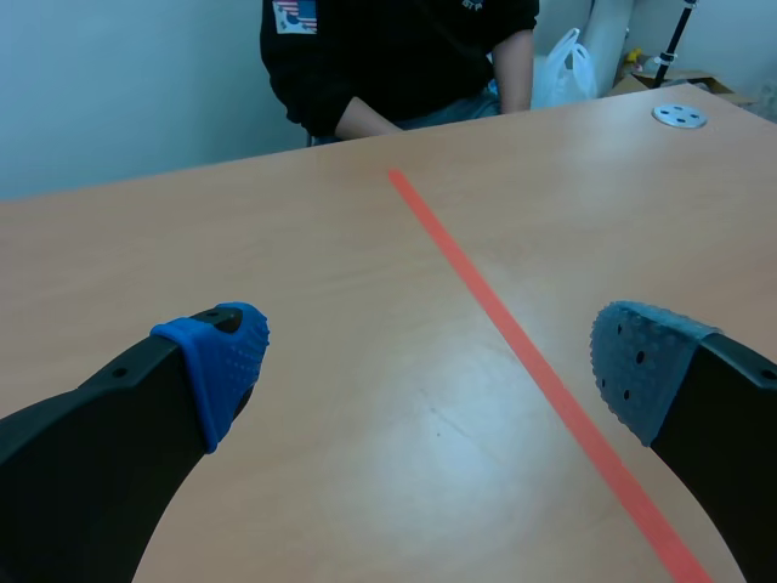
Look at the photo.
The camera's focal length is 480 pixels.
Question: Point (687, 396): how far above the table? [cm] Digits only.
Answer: 24.1

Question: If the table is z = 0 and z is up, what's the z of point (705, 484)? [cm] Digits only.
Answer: 23.1

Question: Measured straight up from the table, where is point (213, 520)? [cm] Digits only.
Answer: 0.0

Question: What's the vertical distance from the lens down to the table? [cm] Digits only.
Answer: 31.6

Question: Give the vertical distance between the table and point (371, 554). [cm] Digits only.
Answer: 0.0

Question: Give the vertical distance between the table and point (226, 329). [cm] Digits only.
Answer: 23.8

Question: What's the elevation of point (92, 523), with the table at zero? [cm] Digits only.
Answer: 24.2

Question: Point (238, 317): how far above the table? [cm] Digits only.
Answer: 23.6

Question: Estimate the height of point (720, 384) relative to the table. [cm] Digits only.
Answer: 24.9

